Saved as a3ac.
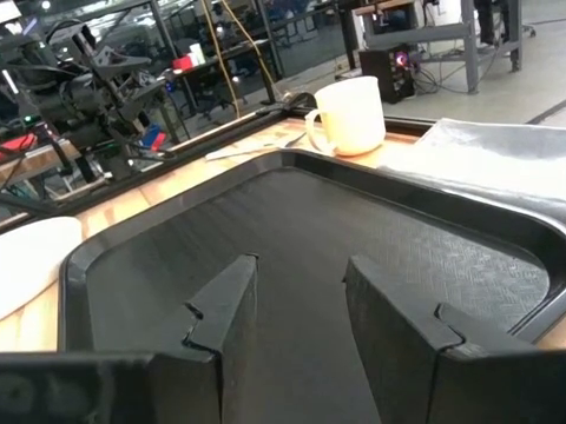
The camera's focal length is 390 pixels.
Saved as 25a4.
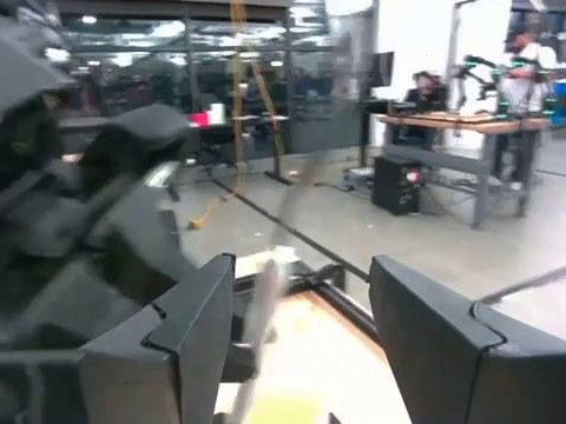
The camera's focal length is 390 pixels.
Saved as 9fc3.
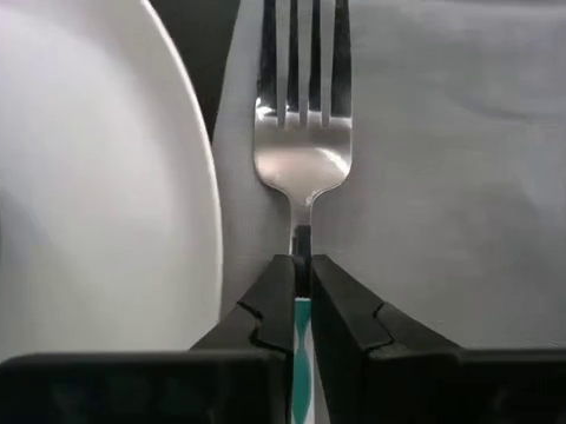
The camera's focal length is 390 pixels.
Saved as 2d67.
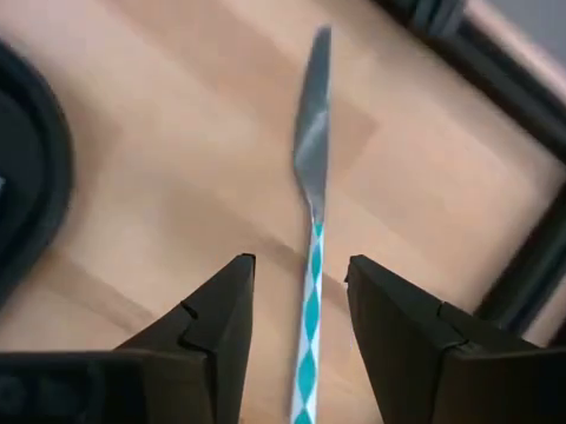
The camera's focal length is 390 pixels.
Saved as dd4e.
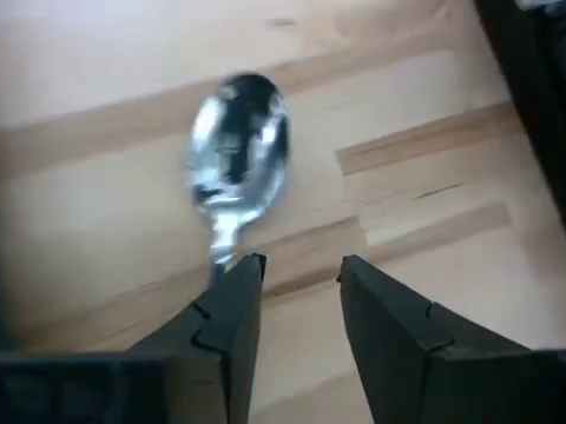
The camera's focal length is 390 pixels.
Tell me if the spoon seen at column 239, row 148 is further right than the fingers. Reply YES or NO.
NO.
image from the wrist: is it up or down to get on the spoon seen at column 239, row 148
Up.
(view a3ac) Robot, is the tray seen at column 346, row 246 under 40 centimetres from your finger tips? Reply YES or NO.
YES.
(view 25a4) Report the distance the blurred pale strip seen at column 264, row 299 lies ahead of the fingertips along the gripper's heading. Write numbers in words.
Three centimetres.
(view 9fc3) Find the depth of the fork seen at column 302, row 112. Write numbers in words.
Twelve centimetres.
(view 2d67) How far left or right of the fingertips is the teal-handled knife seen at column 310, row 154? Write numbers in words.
One centimetre right.
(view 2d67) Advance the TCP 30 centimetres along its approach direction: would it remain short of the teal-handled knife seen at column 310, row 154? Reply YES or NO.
NO.
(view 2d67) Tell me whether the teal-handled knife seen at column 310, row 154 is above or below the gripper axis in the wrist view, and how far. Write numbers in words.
One centimetre up.
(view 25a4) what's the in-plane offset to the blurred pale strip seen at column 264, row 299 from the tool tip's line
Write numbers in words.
One centimetre left, three centimetres down.
